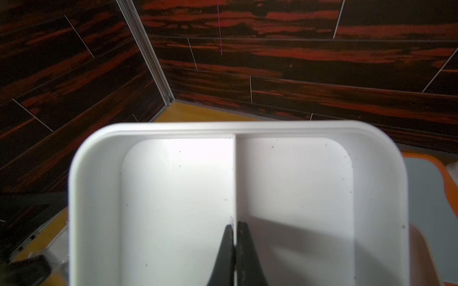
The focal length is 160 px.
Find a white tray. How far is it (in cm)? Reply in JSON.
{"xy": [178, 185], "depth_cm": 10.3}
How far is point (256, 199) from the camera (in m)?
0.107
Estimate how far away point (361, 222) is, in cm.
10.1
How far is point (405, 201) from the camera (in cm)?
8.0
